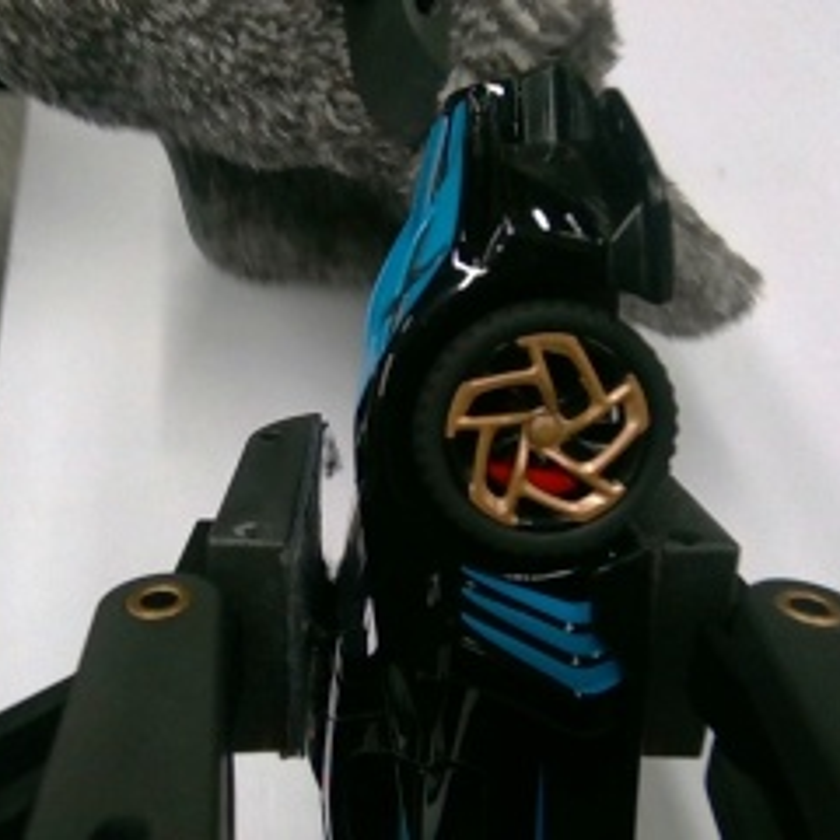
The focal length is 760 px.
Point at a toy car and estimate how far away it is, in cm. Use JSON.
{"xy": [516, 400], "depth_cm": 7.1}
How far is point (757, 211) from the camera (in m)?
0.267
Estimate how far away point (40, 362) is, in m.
0.228
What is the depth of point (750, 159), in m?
0.284
